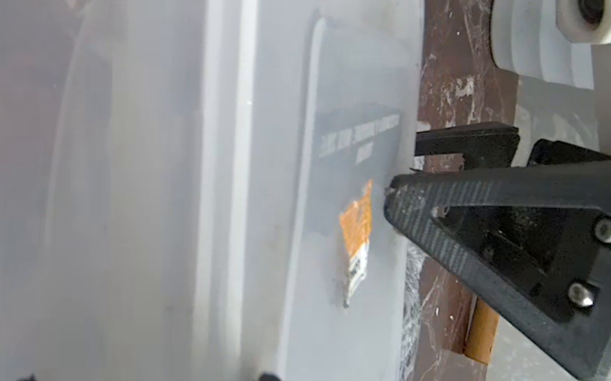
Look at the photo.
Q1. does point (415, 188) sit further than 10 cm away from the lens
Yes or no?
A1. Yes.

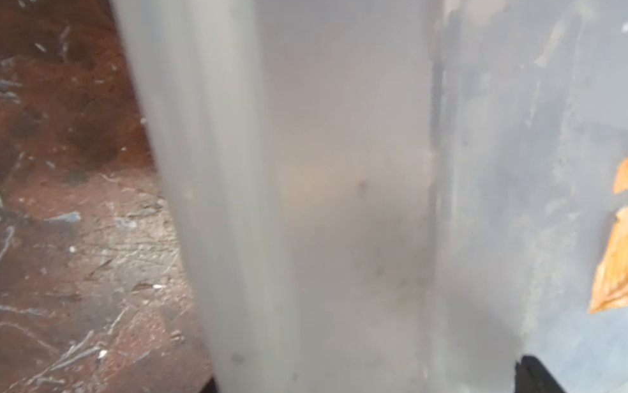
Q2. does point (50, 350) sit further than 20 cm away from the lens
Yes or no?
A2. No.

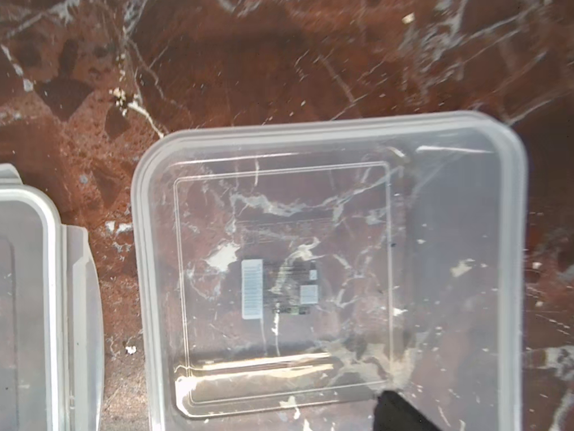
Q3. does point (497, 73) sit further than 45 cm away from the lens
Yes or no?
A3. No.

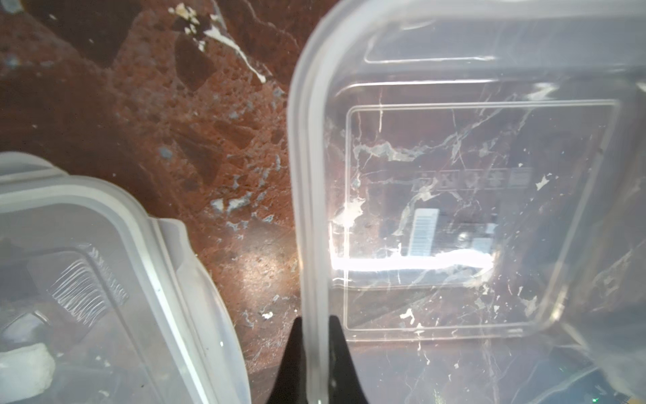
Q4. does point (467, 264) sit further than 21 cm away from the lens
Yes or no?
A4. No.

